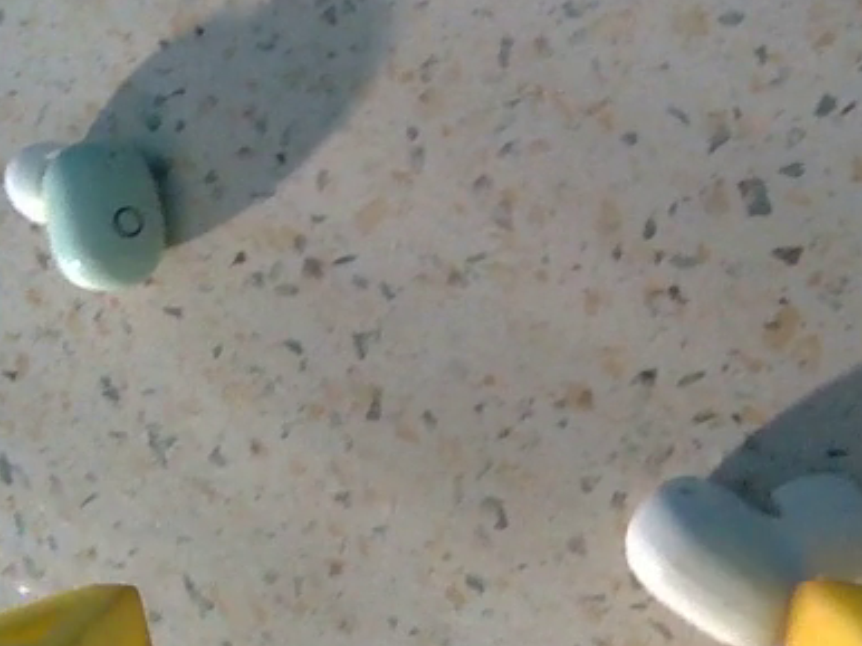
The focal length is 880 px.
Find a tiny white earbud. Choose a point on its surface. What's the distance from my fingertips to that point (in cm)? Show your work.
Where the fingertips would meet: pixel (465, 629), depth ≈ 9.3 cm
Tiny white earbud: pixel (724, 562), depth ≈ 9.8 cm
Ahead = object depth − fingertip depth = 9.8 − 9.3 = 0.5 cm
Right of the fingertips ≈ 2.9 cm
Down from the fingertips ≈ -0.6 cm
Distance = √(ahead² + right² + down²) = √(0.5² + 2.9² + (-0.6)²) = 3.0 cm
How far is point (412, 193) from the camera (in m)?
0.117
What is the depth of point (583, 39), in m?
0.108
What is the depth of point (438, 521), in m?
0.120
